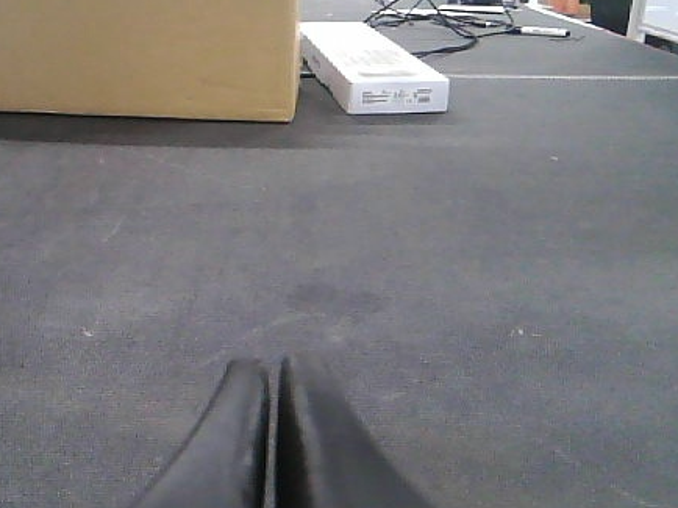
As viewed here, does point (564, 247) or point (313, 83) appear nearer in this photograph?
point (564, 247)

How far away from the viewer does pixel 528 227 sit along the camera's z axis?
691 mm

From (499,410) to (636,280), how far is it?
0.221m

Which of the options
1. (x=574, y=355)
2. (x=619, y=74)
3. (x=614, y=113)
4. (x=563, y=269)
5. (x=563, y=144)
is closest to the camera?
(x=574, y=355)

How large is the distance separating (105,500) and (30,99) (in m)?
0.751

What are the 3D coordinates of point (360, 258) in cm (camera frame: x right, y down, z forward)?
(1.7, 0.4, 61.5)

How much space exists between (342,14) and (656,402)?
5.923ft

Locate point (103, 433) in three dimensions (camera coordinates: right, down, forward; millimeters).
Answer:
(-122, 94, 401)

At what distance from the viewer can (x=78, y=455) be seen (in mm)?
384

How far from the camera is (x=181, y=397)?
0.433 meters

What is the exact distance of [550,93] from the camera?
1.206m

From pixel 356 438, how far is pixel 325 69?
1127mm

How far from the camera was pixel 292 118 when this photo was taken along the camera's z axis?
102.3cm

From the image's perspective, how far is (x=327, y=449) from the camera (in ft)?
0.295

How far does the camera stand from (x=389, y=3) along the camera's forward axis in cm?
236.1

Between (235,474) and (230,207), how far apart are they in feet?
2.084

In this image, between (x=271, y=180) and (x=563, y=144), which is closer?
(x=271, y=180)

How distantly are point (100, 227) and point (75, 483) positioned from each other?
1.066 feet

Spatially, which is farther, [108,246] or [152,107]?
[152,107]

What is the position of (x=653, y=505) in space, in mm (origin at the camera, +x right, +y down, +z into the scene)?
(143, 115, 377)

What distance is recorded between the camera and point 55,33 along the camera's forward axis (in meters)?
0.935

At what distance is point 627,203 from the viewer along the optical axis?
2.484 feet

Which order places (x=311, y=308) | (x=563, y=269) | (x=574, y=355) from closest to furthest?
(x=574, y=355) → (x=311, y=308) → (x=563, y=269)
